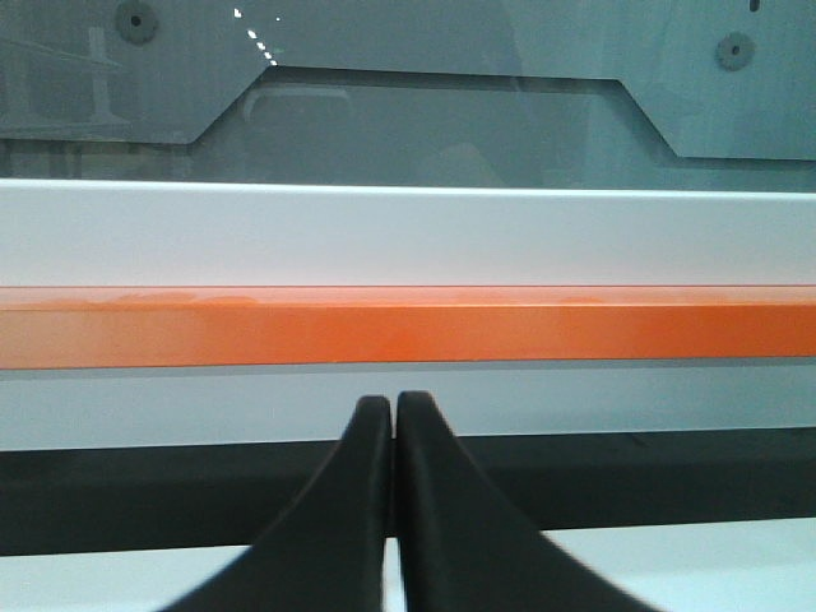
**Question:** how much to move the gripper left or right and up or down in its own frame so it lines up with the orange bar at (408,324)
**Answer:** right 0.3 in, then down 0.8 in

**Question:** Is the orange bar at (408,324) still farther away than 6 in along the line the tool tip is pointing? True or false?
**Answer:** false

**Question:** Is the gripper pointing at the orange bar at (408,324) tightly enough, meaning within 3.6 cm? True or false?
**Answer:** true

